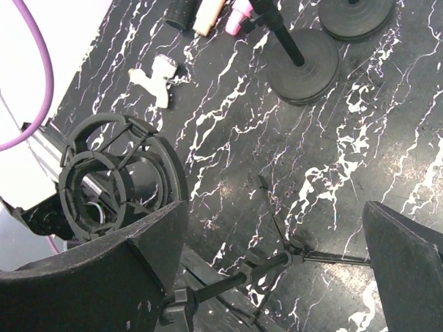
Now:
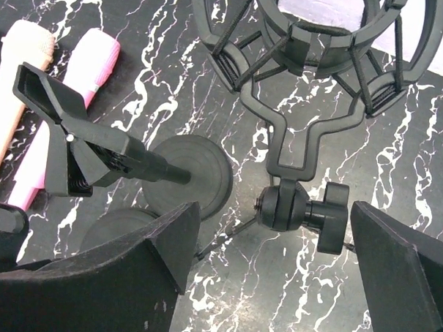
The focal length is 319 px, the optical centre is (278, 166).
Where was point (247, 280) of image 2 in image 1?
[399, 89]
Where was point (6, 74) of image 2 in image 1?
out of view
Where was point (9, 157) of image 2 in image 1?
[227, 2]
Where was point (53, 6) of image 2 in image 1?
out of view
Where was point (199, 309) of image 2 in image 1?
[353, 111]
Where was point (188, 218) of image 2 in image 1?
on the gripper
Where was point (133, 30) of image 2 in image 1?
out of view
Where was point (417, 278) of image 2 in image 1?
on the gripper
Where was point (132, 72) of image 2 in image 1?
out of view
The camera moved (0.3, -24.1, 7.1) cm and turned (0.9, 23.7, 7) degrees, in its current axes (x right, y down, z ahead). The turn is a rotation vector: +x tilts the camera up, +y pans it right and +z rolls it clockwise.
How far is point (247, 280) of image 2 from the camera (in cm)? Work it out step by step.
Same point in image 1: (399, 89)
Lens distortion: small
Without the rotation = (399, 89) rotated by (-0.9, -23.7, -7) degrees = (253, 93)
Shift in y = 93 - 280 = -187 px
Pixels from centre = 93 - 166 = -73 px
Depth = (focal length · move down - pixels from centre · move ahead) / shift = (319 · (-24.1) - (-73) · 7.1) / (-187) = (-7687.9 - (-518.3)) / (-187) = -7169.6 / (-187) = 38.3 cm
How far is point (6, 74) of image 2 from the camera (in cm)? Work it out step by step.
Same point in image 1: out of view, so can't triangulate
Depth by eye ≈ 36.9 cm
